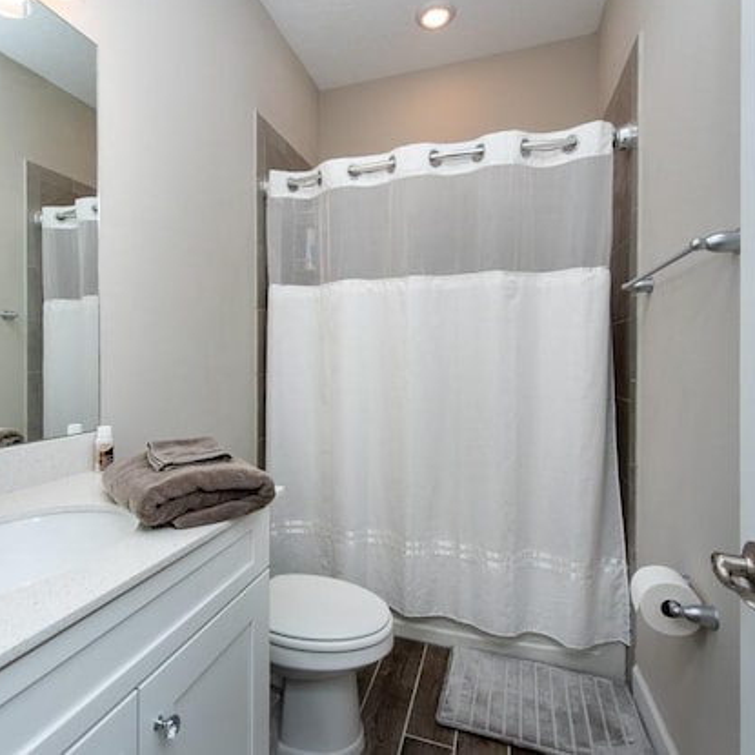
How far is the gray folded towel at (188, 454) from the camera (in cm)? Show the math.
Opposite edges: (146, 459), (224, 446)
Real span ~ 17.2 cm
Span in pixels = sqrt((224 - 146)**2 + (459 - 446)**2) = 79 px
Focal length ~ 460 px
Distance = focal length * real span / span in pixels = 460 * 17.2 / 79 = 100.2 cm
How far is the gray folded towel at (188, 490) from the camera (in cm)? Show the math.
Opposite edges: (103, 490), (275, 490)
Real span ~ 32.9 cm
Span in pixels = 275 - 103 = 172 px
Distance = focal length * real span / span in pixels = 460 * 32.9 / 172 = 88.0 cm
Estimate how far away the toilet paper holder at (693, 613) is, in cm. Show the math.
Opposite edges: (660, 607), (720, 622)
Real span ~ 13.6 cm
Span in pixels = sqrt((720 - 660)**2 + (622 - 607)**2) = 62 px
Distance = focal length * real span / span in pixels = 460 * 13.6 / 62 = 100.9 cm
